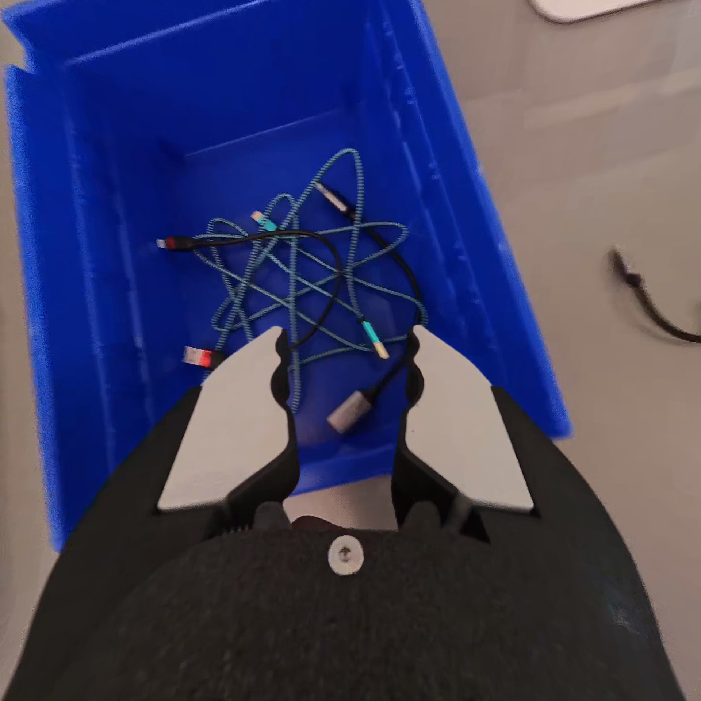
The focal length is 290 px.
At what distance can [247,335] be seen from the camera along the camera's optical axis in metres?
0.230

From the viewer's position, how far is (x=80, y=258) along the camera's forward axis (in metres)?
0.164

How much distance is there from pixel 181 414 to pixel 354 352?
151 millimetres

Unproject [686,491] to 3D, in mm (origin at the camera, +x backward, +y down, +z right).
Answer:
(-192, 92, 219)

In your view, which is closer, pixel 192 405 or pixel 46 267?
pixel 192 405

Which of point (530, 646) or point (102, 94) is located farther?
point (102, 94)

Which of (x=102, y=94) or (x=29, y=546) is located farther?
(x=29, y=546)

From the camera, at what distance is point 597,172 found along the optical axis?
0.225m

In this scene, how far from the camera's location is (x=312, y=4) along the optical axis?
0.183 m

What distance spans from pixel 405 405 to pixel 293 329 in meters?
0.100

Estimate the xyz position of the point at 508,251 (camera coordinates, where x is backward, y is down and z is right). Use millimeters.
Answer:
(-122, -41, 65)

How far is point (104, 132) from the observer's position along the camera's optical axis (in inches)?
7.93

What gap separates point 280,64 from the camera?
8.21 inches

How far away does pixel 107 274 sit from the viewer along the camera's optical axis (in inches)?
6.91

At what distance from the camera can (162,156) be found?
247 millimetres

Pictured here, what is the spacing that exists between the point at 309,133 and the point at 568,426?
278mm

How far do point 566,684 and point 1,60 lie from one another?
55.6 cm
